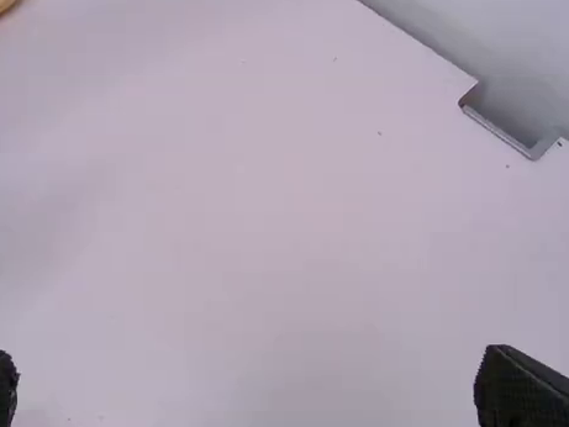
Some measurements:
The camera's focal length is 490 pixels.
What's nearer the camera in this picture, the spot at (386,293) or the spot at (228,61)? spot at (386,293)
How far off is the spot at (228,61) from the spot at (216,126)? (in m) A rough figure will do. 0.06
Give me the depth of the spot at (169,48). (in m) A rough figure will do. 0.36
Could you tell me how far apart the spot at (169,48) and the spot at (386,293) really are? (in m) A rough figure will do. 0.24
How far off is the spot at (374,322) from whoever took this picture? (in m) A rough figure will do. 0.28
